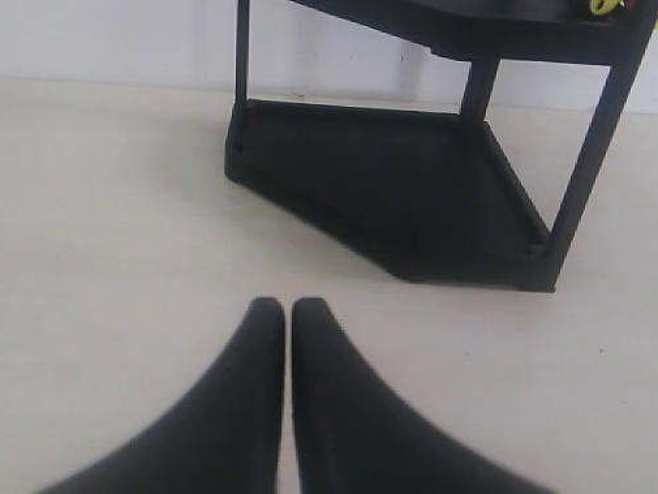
[request] Length of the straight line joining point (433, 408) and point (538, 360) in cm?
[reply] I'd say 7.9 centimeters.
[request] Length of the straight line joining point (288, 263) and point (314, 76) in cm?
[reply] I'd say 28.8 centimeters.
[request] Length of the straight line joining point (76, 283) and point (607, 231) in cm?
[reply] I'd say 39.1 centimeters.
[request] Which is the closer of the two, point (538, 360) or point (607, 231)?
[reply] Point (538, 360), by the look of it.
[request] Depth estimate for point (428, 71), please. [cm]
[reply] About 66.2 centimeters.
[request] I'm trying to tell which is farther from the camera, point (288, 263) or point (314, 76).
[reply] Point (314, 76), I'd say.
